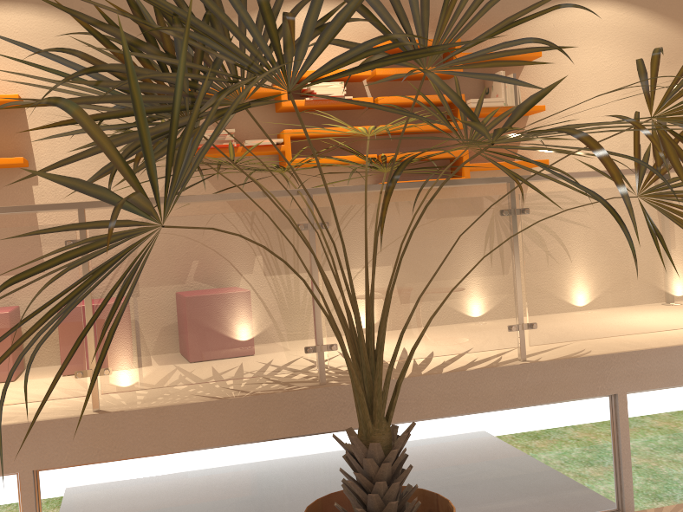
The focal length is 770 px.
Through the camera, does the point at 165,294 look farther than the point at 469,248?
No

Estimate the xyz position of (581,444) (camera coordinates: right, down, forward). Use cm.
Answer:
(117, 93, 386)

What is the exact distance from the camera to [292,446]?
348 cm

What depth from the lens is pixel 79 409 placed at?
10.9ft

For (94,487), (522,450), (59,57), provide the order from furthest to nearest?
1. (522,450)
2. (94,487)
3. (59,57)

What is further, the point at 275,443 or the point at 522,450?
the point at 522,450

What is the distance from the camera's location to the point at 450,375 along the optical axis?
3624mm

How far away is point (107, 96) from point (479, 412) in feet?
7.65

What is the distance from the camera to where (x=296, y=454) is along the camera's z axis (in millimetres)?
3482

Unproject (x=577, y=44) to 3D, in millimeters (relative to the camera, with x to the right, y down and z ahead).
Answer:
(1643, -1474, 5402)

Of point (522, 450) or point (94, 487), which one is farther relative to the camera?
point (522, 450)

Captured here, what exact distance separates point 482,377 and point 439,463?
0.45 metres

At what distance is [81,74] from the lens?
2.13m

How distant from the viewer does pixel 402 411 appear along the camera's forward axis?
11.7ft

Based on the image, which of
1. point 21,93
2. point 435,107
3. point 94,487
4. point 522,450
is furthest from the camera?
point 21,93

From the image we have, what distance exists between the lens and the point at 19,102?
2.45 m

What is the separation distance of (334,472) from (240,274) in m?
1.01

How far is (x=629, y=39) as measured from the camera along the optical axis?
5508 mm

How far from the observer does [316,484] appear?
3509mm

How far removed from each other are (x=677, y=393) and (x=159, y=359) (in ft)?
8.50

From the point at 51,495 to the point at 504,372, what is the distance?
6.88 feet

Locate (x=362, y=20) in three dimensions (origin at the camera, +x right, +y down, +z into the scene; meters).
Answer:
(0.06, -0.68, 2.22)

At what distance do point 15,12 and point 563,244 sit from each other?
3.38 metres
